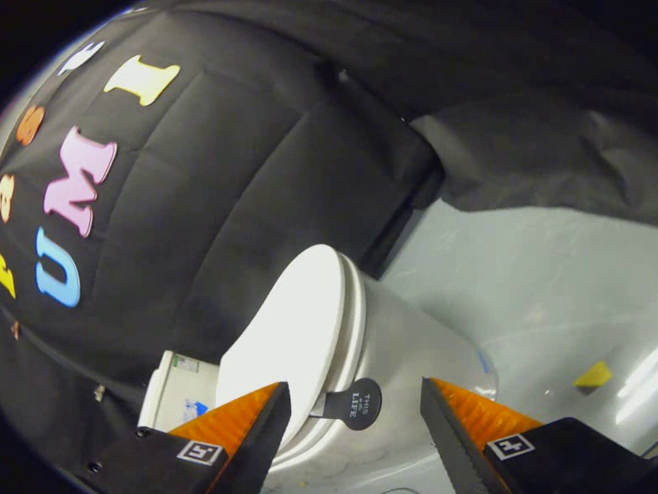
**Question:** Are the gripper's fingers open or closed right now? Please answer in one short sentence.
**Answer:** The gripper is open, with a gap between its two fingers.

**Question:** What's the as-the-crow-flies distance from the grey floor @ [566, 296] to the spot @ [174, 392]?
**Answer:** 33.8 in

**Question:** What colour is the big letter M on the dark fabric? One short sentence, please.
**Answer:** The letter M is pink.

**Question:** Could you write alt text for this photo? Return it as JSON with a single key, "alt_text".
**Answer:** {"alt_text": "Fisheye view from a gripper facing a white lidded fixture with a black tag, in front of dark fabric decorated with colourful letters."}

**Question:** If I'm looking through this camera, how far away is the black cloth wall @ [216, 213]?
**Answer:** 31.7 in

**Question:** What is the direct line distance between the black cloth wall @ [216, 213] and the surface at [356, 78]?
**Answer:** 26.9 in

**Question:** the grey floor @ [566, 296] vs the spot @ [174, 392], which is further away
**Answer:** the spot @ [174, 392]

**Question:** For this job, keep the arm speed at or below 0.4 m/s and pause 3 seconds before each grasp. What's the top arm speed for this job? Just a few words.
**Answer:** 0.4 m/s

